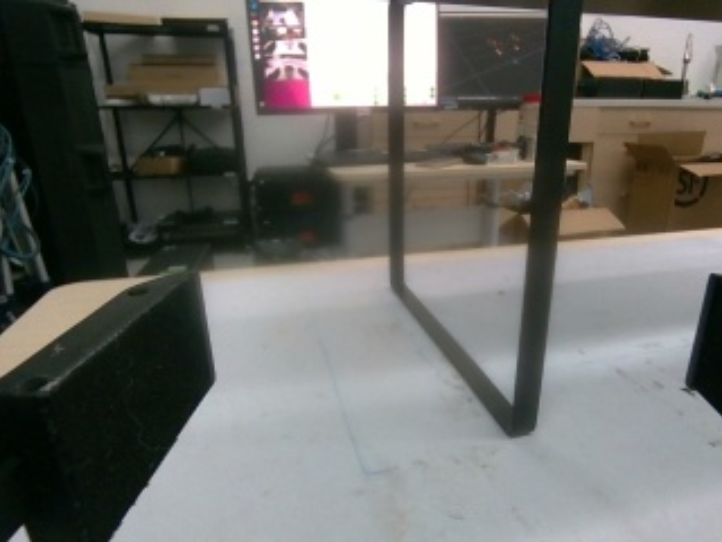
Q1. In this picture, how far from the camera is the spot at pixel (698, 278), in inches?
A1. 15.3 in.

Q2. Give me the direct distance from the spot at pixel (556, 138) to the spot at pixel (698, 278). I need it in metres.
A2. 0.309 m.

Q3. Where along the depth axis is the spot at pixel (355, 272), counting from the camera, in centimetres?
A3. 42.8 cm.

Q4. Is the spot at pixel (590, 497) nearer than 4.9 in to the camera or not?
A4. No.

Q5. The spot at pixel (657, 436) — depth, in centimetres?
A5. 20.3 cm.

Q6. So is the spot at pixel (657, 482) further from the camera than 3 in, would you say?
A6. Yes.

